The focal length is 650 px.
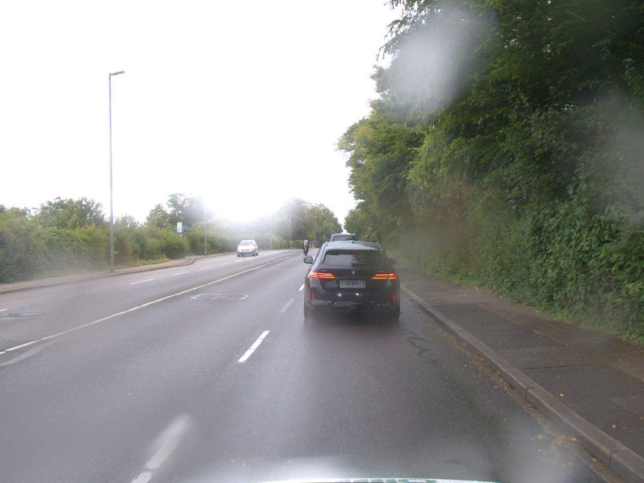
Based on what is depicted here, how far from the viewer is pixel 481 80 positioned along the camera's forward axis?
12.2 m

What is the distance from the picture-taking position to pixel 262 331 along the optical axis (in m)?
11.4

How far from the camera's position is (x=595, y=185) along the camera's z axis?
9.91m

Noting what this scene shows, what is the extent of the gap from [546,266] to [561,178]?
6.12 ft

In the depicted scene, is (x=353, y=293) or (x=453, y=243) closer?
(x=353, y=293)

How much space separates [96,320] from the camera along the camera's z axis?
12256 millimetres

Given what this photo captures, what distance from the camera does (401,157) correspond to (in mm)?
30265

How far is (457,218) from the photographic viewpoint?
70.8ft

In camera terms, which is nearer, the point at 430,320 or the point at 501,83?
the point at 430,320

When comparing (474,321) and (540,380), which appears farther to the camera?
(474,321)

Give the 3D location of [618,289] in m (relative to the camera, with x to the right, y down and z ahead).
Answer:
(4.41, 0.68, 9.51)

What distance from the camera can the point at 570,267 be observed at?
35.2 feet

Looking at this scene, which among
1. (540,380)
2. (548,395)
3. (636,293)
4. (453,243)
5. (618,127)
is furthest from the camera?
(453,243)

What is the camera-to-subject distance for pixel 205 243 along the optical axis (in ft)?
250

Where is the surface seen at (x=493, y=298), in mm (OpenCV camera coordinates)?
(4208, 1326, 15801)

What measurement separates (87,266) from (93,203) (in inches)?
642

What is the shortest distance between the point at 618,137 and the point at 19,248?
23851 mm

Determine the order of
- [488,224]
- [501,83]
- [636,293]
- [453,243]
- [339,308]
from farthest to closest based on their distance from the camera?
1. [453,243]
2. [488,224]
3. [501,83]
4. [339,308]
5. [636,293]

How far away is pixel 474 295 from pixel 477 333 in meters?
6.53

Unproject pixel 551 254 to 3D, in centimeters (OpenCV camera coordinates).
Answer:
(431, 24, 1205)

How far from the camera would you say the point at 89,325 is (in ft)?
38.7

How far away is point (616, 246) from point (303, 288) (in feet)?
17.2

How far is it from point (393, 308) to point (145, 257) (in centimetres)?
3697
